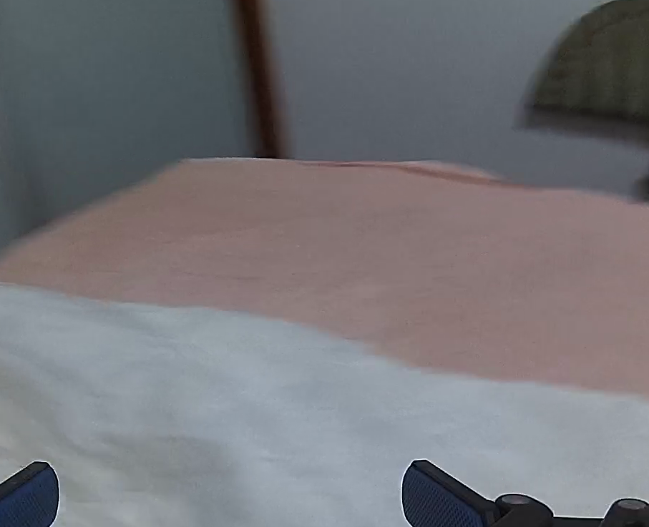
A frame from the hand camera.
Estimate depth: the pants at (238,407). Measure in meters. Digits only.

0.259

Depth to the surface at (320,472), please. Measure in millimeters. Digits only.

231

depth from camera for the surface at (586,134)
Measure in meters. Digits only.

1.272

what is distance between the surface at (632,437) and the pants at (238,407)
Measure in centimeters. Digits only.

22.0

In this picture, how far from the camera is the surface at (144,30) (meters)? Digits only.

1.212

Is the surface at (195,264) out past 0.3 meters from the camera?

yes

